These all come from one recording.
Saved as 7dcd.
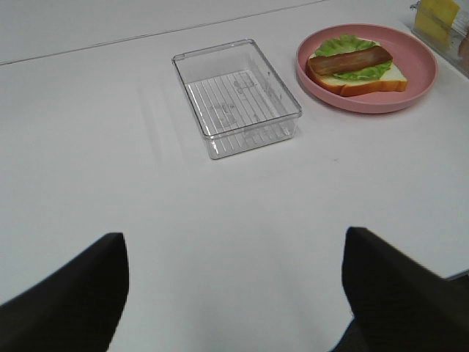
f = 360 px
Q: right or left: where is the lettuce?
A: Right.
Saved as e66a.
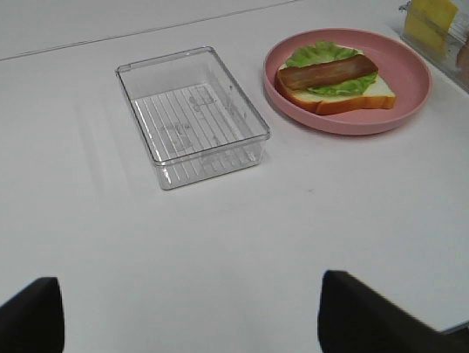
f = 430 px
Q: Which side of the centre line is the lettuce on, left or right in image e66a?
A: Right.
